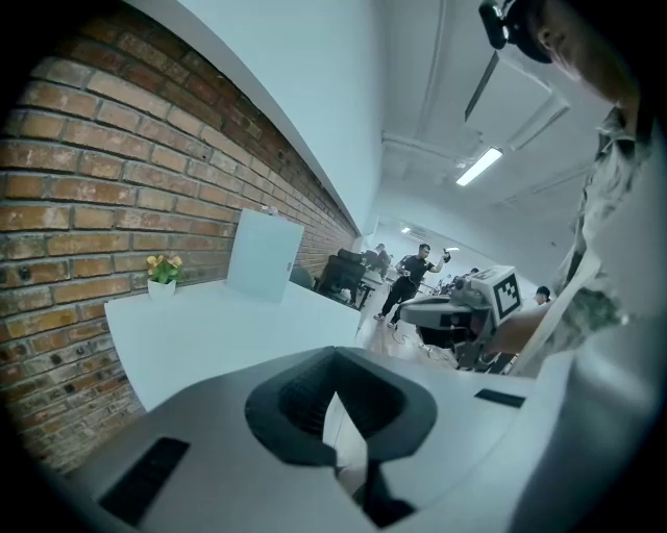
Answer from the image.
Measured from the camera, the spot at pixel (232,265) is 0.56 m away.
Seen from the camera, the spot at pixel (324,335) lies at a depth of 0.51 m.
The camera sees the spot at pixel (465,202) at a depth of 2.95 m.
